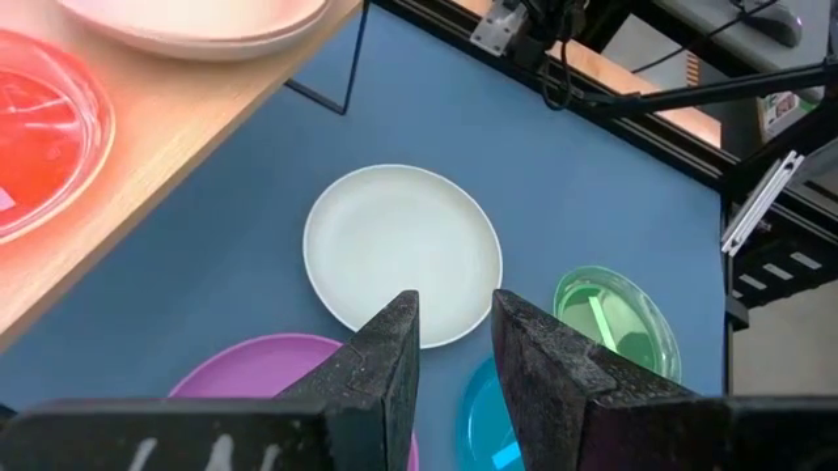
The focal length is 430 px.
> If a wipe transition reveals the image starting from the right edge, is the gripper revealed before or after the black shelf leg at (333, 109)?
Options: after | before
before
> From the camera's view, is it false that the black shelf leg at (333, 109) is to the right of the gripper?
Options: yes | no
yes
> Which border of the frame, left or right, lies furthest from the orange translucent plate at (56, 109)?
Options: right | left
right
